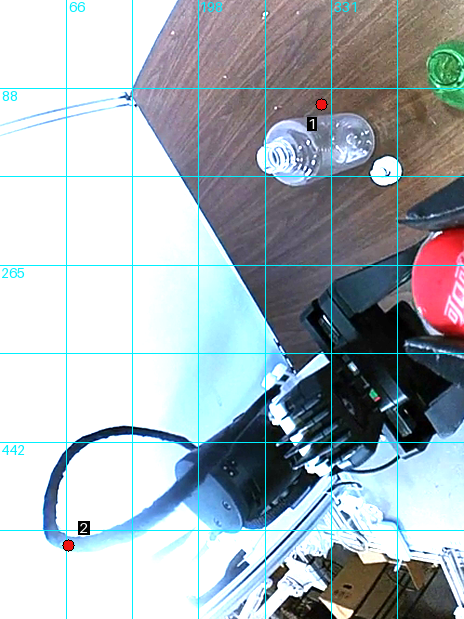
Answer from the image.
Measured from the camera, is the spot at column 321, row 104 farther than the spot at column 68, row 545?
yep
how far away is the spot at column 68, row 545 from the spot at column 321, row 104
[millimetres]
498 mm
